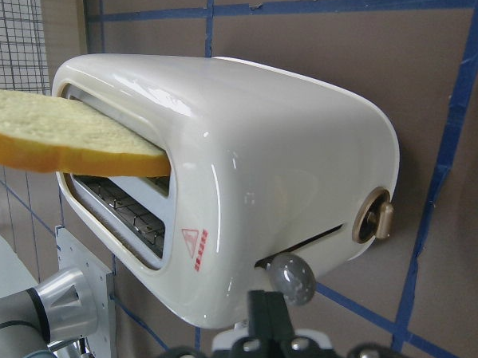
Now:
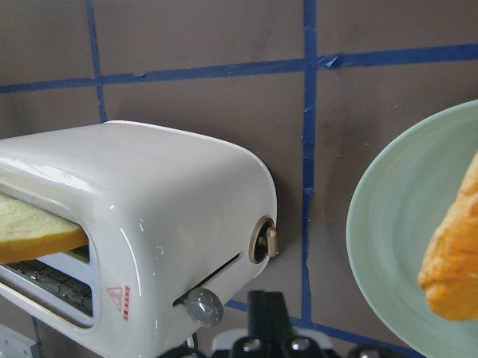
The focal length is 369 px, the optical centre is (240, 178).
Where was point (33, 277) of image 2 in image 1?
[111, 205]
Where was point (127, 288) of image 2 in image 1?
[204, 232]
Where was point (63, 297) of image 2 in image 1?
[136, 231]
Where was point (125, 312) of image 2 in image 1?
[197, 260]
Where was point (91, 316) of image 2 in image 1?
[160, 257]
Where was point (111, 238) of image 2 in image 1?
[196, 169]
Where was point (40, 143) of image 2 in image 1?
[139, 61]
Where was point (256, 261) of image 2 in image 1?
[360, 239]
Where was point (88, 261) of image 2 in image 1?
[166, 195]
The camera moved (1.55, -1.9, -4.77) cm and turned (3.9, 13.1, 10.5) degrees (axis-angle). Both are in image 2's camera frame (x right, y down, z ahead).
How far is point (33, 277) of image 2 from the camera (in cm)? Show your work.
Same point in image 1: (111, 205)
Lens distortion: small
With the camera's turn undone = (111, 205) rotated by (-3.9, -13.1, -10.5) degrees = (16, 269)
Disparity in x = 16 − 33 = -17 px
Pixels from centre = 16 − 240 = -224 px
Depth = (focal length × move right − pixels from centre × move ahead) ÷ disparity = (369 × 1.55 − (-224) × (-4.77)) ÷ (-17) = (571.95 − 1068.48) ÷ (-17) = -496.53 ÷ (-17) = 29.2 cm
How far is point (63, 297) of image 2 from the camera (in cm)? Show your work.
Same point in image 1: (136, 231)
Lens distortion: small
With the camera's turn undone = (136, 231) rotated by (-3.9, -13.1, -10.5) degrees = (51, 292)
Disparity in x = 51 − 63 = -12 px
Pixels from centre = 51 − 240 = -189 px
Depth = (focal length × move right − pixels from centre × move ahead) ÷ disparity = (369 × 1.55 − (-189) × (-4.77)) ÷ (-12) = (571.95 − 901.53) ÷ (-12) = -329.58 ÷ (-12) = 27.5 cm
